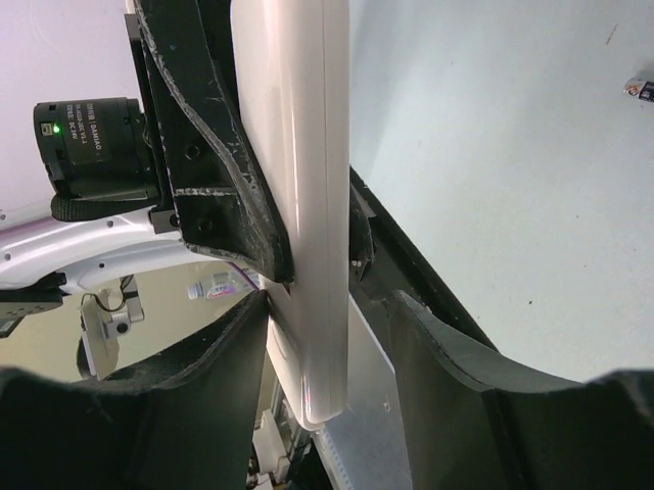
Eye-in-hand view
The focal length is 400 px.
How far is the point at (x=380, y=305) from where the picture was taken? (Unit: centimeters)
around 50.4 cm
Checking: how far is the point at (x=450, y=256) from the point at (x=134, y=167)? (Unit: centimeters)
around 27.9 cm
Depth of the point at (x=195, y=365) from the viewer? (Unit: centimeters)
around 7.6 cm
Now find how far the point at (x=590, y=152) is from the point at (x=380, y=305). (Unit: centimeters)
around 30.6 cm
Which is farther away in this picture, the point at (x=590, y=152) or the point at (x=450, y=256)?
the point at (x=450, y=256)
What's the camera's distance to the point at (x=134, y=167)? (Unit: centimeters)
around 22.5 cm
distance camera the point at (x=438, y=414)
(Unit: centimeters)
around 7.6 cm
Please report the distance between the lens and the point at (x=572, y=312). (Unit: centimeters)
around 27.8 cm
